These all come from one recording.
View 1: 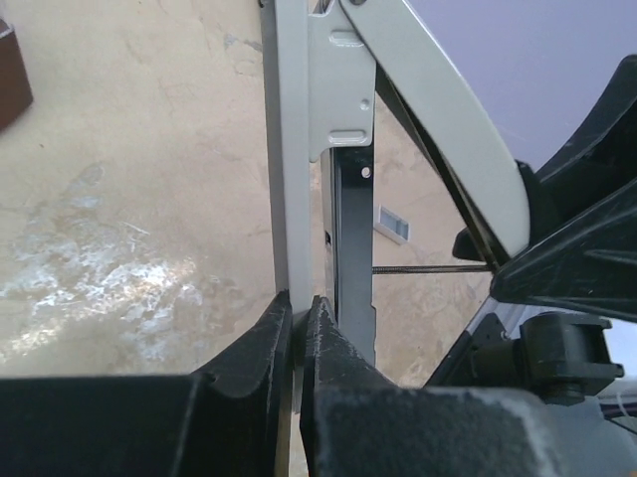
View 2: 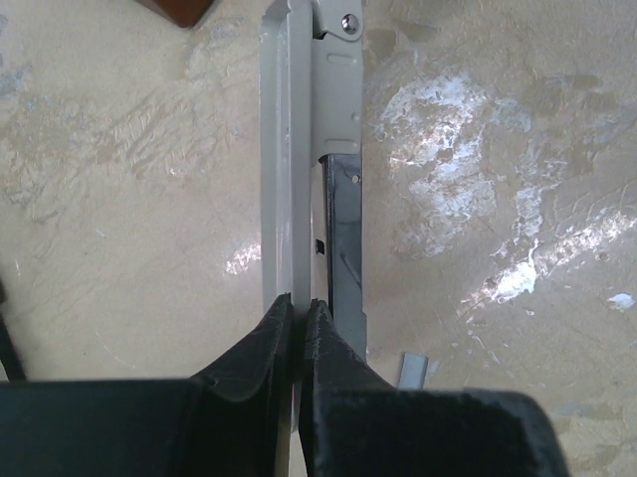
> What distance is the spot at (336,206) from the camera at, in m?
0.126 metres
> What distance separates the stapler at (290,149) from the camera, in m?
0.110 metres
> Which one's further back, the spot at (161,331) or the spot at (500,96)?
The spot at (161,331)
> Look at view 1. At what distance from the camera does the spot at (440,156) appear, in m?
0.128 metres
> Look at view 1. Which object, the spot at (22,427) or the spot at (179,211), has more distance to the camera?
The spot at (179,211)
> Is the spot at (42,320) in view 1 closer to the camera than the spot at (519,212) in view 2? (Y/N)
N
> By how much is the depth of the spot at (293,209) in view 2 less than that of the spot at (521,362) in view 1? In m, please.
0.305 metres
